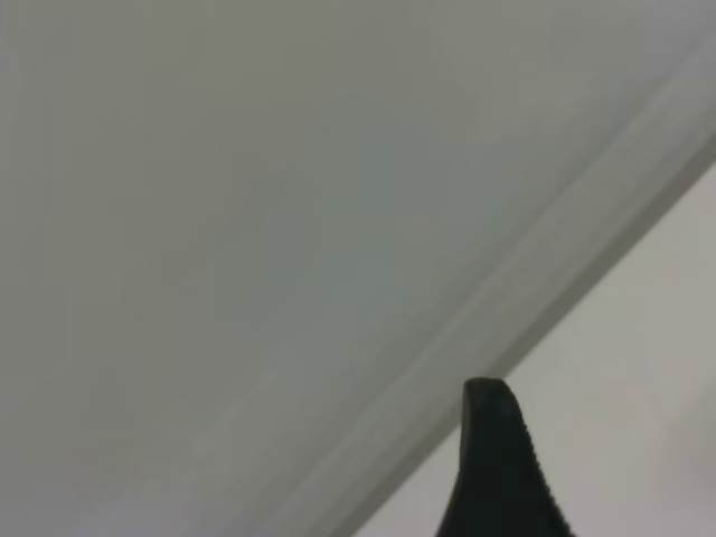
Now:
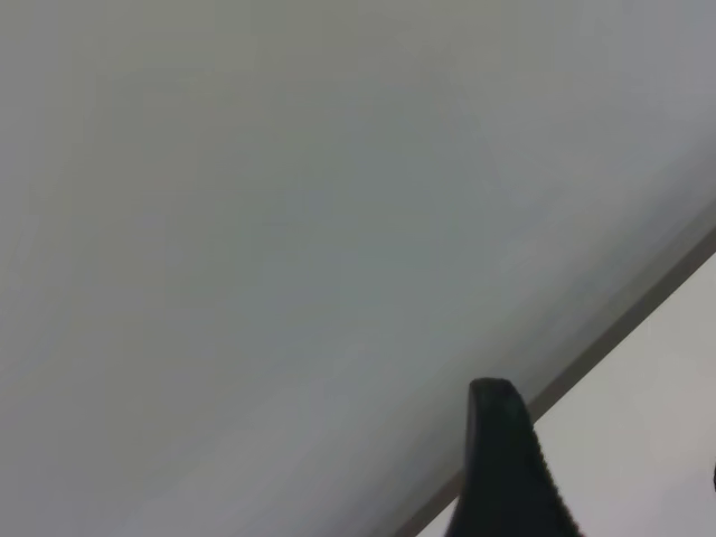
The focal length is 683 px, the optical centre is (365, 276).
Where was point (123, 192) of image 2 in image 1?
[58, 118]
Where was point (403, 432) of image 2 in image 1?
[396, 365]
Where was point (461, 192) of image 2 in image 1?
[446, 102]
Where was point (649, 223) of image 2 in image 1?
[652, 127]
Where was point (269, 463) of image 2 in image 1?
[255, 406]
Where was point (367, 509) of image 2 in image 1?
[363, 445]
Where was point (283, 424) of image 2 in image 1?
[267, 365]
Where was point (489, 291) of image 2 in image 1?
[481, 211]
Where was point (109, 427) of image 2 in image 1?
[75, 380]
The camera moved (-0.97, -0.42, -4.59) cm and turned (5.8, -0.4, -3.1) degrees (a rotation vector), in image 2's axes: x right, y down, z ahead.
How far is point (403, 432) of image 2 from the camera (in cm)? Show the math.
In image 1: (396, 365)
Lens distortion: small
Without the rotation = (396, 365) rotated by (-5.8, 0.4, 3.1) degrees = (395, 438)
Parallax in x = 395 - 403 = -8 px, too small to triangulate
Depth by eye: about 64.5 cm
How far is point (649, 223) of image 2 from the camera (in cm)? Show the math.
In image 1: (652, 127)
Lens distortion: small
Without the rotation = (652, 127) rotated by (-5.8, 0.4, 3.1) degrees = (659, 213)
Parallax in x = 659 - 649 = 10 px
Pixels from centre = 659 - 365 = 294 px
Depth = (focal length * move right - pixels from centre * move ahead) / parallax = (683 * (-0.97) - 294 * (-4.59)) / 10 = (-662.51 - (-1349.46)) / 10 = 686.95 / 10 = 68.7 cm
